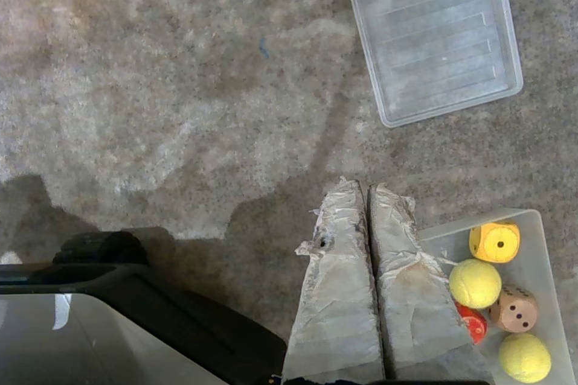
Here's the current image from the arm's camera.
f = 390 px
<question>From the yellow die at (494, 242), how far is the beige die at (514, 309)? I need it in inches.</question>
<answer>around 3.9 in</answer>
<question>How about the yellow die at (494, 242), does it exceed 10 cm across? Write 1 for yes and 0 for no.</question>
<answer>0</answer>
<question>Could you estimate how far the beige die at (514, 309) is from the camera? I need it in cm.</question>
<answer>around 51.0 cm</answer>
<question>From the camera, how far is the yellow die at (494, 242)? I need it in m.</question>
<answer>around 0.486 m</answer>
